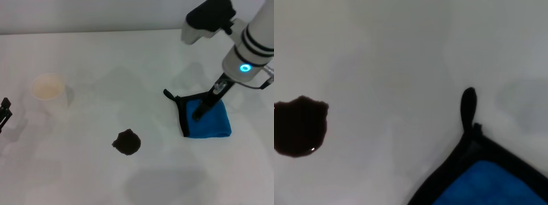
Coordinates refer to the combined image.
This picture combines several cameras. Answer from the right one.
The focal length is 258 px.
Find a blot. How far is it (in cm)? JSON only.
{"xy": [299, 126], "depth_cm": 24.7}
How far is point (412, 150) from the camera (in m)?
0.240
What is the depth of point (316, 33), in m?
0.265
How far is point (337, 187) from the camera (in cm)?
23.6
